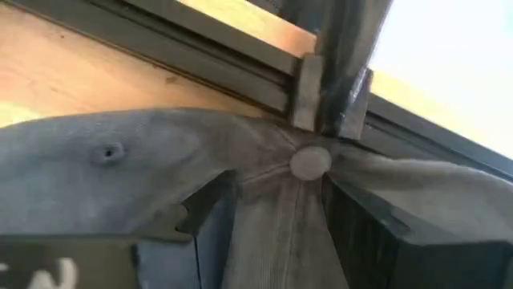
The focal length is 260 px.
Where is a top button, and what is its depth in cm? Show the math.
Position in the image: (309, 161)
Opposite edges: (289, 163), (331, 163)
Span in the image = 331 - 289 = 42 px
True span ≈ 1.9 cm
Depth = focal length * true span / span in the image = 260 * 1.9 / 42 = 11.8 cm
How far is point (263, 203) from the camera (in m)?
0.11
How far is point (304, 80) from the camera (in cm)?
10.8
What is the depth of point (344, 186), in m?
0.09
